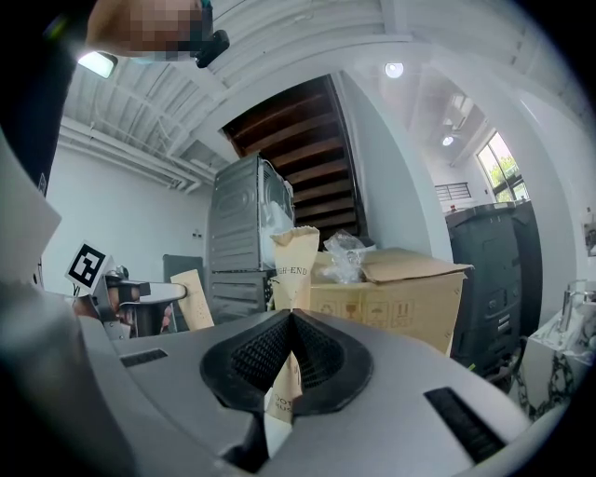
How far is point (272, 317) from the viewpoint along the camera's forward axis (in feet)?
0.310

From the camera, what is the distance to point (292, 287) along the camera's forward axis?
11.3cm

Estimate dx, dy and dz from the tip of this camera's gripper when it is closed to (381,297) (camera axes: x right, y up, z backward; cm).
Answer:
(19.6, -8.1, -16.7)

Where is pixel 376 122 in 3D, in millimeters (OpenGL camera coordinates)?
(494, 714, -655)

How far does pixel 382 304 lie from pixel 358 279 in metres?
0.142

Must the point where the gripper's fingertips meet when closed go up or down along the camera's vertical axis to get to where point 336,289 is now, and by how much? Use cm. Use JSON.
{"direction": "down", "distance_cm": 7.1}

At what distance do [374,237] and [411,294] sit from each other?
160.8 centimetres

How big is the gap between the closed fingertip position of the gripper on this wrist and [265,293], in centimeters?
70.2

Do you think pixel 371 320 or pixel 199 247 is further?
pixel 199 247

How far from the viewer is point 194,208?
7.001ft

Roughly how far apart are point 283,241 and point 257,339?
3.07 inches

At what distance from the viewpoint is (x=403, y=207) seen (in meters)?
0.637

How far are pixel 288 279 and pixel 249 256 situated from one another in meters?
0.739

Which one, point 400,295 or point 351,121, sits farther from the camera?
point 351,121

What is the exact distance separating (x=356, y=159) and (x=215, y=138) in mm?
1743

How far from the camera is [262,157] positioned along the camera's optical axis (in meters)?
0.942

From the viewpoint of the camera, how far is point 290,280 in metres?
0.115

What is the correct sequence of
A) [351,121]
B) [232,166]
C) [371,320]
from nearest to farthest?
1. [371,320]
2. [232,166]
3. [351,121]

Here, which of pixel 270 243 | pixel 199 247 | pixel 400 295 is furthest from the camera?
pixel 199 247

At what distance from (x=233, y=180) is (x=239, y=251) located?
1.758 ft

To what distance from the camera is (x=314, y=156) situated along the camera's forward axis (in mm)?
1518

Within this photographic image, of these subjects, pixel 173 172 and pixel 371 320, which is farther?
pixel 173 172

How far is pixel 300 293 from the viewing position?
11.3 cm

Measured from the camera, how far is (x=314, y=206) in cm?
209.1

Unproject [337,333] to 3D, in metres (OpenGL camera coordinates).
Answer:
(0.023, -0.054, -0.069)

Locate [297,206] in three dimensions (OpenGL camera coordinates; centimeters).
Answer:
(1.1, 49.2, -215.5)

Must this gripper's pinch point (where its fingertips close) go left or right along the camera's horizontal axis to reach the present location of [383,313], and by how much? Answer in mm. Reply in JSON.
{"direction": "right", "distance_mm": 205}
